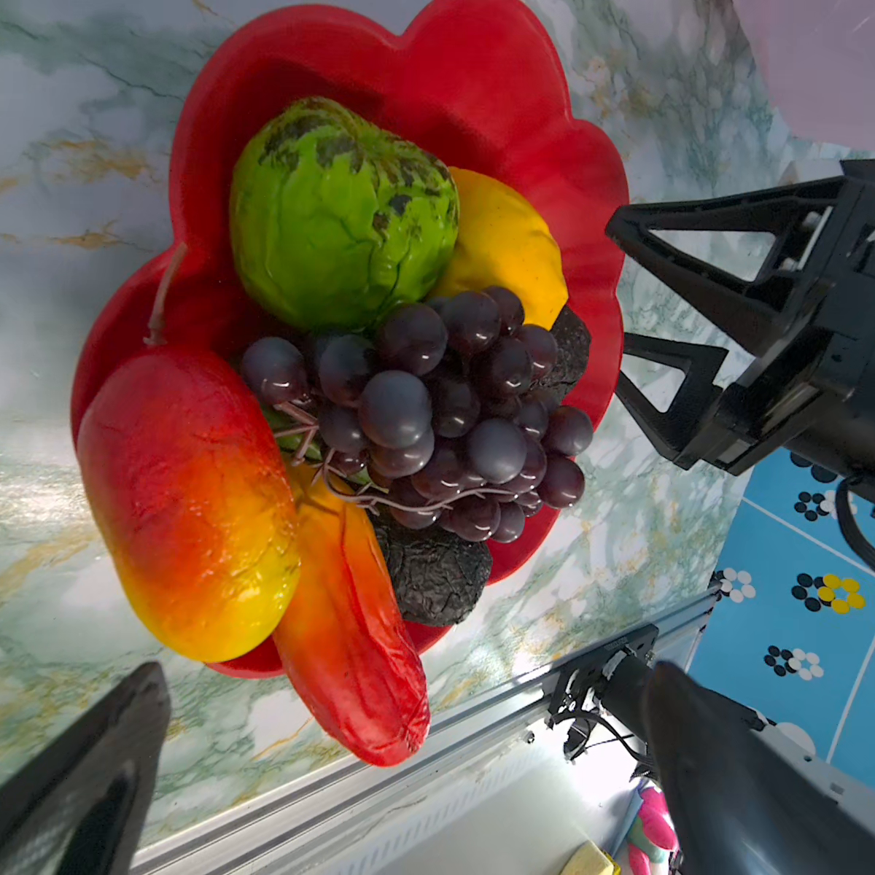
Moving the dark avocado seen at x=430, y=567 and the red-yellow mango seen at x=195, y=500 only sideways so that one eclipses the other as seen from the camera, which does the eclipsing, the red-yellow mango seen at x=195, y=500 or the dark avocado seen at x=430, y=567?
The red-yellow mango
If you stood behind the lens, would the red-yellow mango seen at x=195, y=500 be on your right compared to the dark avocado seen at x=430, y=567?
No
Suppose the image is rotated so its right edge becomes the top edge. Would the red-yellow mango seen at x=195, y=500 be below or above the dark avocado seen at x=430, y=567?
Below
